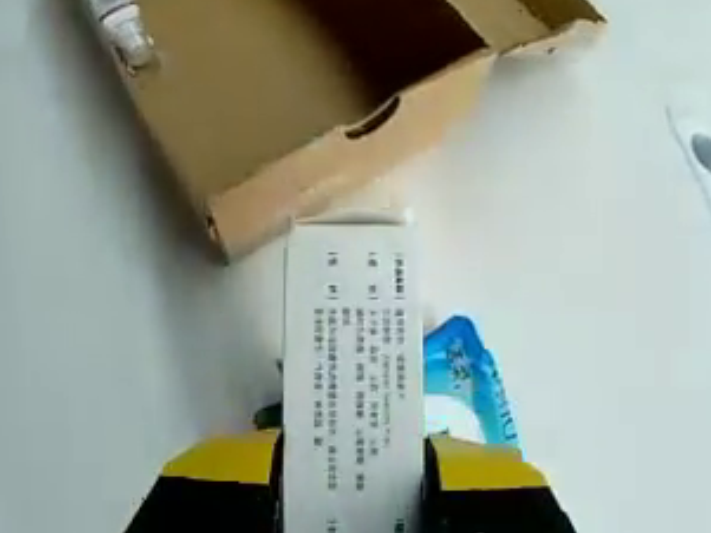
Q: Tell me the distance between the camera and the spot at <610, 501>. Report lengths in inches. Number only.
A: 10.2
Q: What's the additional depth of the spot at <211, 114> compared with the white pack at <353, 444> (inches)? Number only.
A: 7.4
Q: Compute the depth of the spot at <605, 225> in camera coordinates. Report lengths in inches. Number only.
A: 12.2
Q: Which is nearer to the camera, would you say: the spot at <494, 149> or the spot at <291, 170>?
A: spot at <291, 170>
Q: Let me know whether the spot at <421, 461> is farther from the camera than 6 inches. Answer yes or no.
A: no
